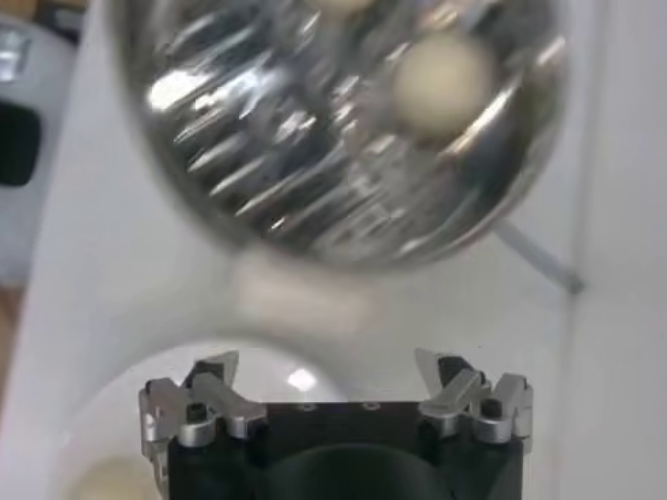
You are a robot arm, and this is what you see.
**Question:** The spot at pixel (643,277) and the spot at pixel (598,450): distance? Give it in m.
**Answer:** approx 0.21m

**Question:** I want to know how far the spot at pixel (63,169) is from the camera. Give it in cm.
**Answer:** It's about 44cm away.

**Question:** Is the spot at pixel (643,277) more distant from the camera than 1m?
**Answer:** no

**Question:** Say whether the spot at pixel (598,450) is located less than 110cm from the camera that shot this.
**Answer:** yes

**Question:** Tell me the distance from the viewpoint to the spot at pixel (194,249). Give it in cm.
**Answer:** Somewhere near 46cm.

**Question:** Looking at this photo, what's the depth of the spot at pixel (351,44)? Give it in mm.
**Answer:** It's 356mm away.

